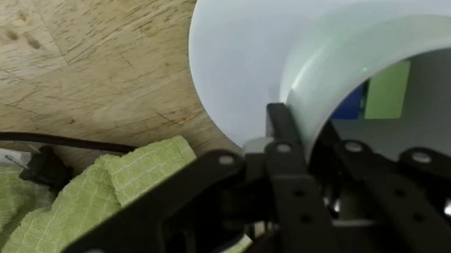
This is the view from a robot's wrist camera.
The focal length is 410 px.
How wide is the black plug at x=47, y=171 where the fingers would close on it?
roughly 3.0 centimeters
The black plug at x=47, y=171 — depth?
That's 27.7 centimeters.
